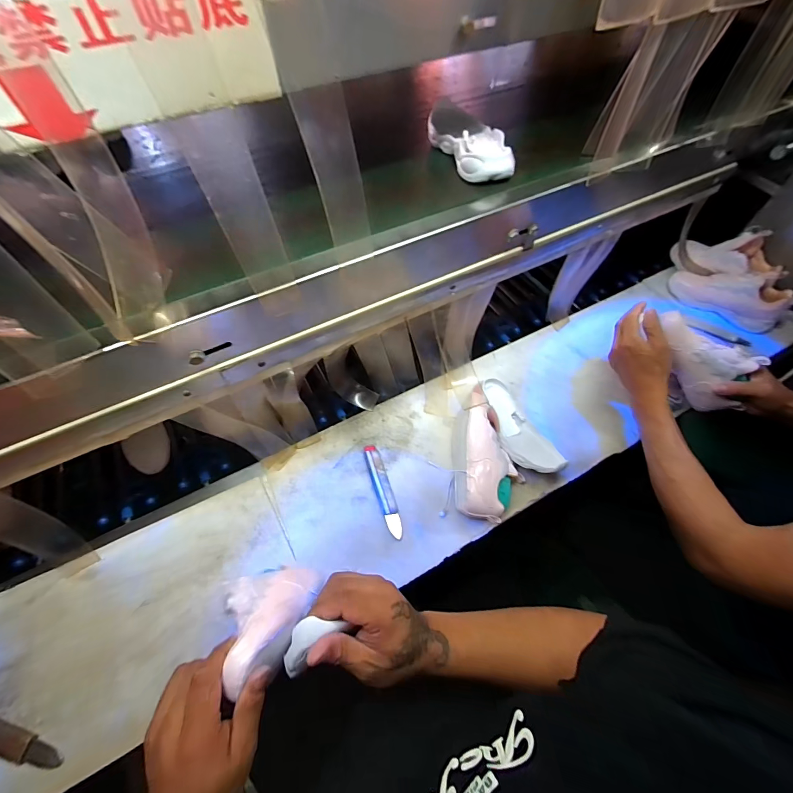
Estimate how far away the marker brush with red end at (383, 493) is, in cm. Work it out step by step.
Endpoints: (368, 445), (400, 540)
True size ≈ 17.0 cm
Apparent size = sqrt((400 - 368)^2 + (540 - 445)^2) = 100 px
Focal length ≈ 360 px
Depth = focal length * true size / apparent size = 360 * 17.0 / 100 = 61.2 cm
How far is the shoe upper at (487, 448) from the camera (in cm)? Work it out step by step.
Endpoints: (479, 385), (479, 519)
True size ≈ 22.7 cm
Apparent size = 519 - 385 = 134 px
Depth = focal length * true size / apparent size = 360 * 22.7 / 134 = 61.0 cm
